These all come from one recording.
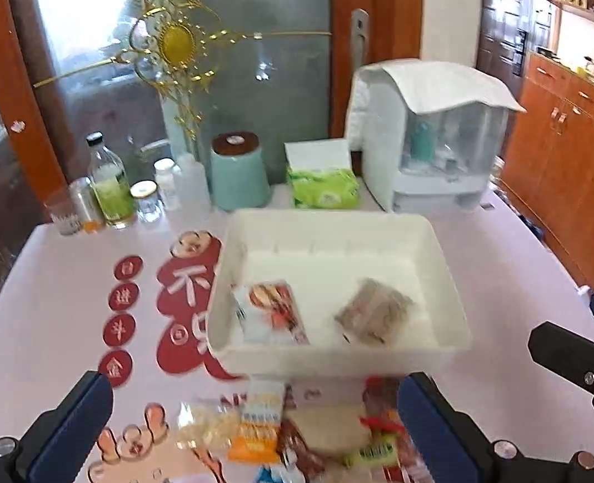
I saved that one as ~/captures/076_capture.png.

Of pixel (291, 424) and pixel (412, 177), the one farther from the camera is pixel (412, 177).
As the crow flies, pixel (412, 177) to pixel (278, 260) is 27cm.
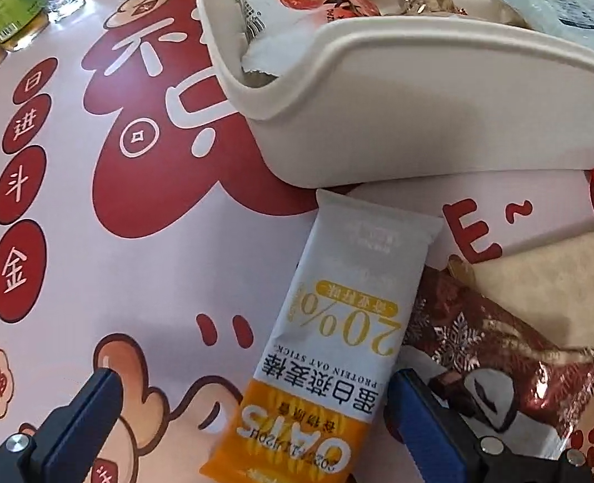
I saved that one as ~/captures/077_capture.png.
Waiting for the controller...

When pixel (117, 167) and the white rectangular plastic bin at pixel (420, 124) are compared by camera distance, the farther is pixel (117, 167).
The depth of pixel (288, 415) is 10cm.
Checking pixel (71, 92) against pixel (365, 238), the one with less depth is pixel (365, 238).
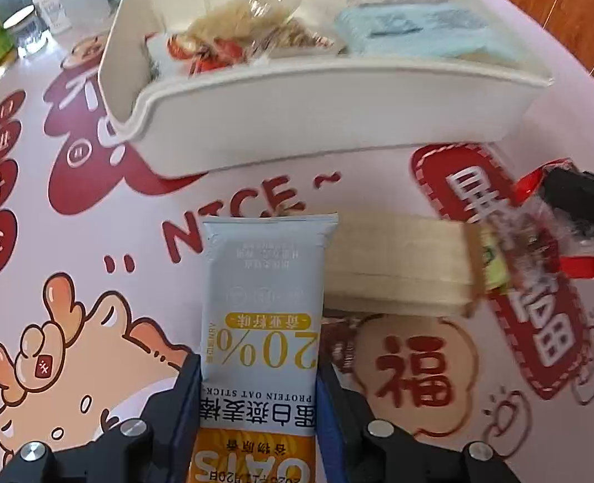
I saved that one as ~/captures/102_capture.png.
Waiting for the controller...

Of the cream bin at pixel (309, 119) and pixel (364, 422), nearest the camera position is pixel (364, 422).
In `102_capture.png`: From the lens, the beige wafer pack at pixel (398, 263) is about 18cm away.
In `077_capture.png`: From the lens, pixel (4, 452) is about 5cm away.
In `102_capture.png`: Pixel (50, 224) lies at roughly 20cm from the camera.
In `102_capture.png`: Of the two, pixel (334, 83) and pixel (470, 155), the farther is pixel (470, 155).
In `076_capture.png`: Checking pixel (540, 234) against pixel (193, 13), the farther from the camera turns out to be pixel (540, 234).
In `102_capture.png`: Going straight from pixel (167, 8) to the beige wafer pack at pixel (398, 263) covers 33cm.
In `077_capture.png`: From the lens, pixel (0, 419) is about 11cm away.
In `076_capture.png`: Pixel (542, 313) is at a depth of 48cm.
